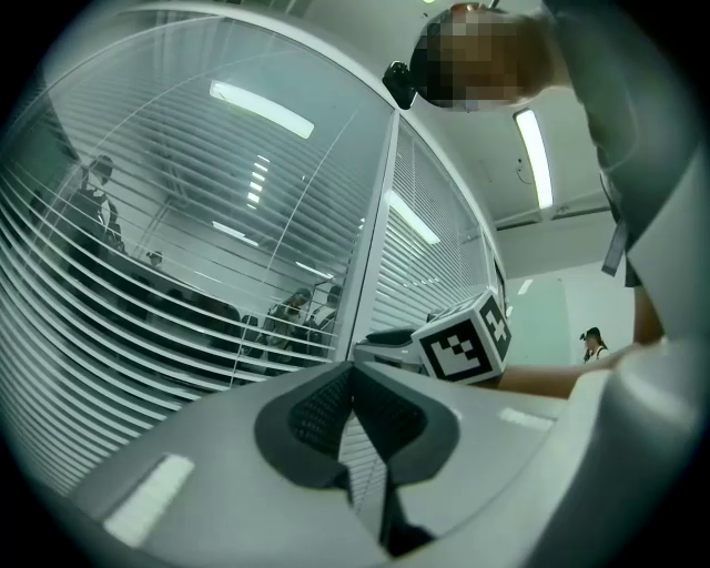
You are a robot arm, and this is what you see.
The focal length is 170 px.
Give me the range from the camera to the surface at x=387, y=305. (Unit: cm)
37 cm

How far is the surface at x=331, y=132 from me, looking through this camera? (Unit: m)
0.36 m

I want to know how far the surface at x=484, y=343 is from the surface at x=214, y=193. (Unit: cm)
38 cm

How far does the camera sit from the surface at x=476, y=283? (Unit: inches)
32 in

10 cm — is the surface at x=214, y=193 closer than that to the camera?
no

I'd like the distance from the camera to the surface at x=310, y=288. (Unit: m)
0.28 m

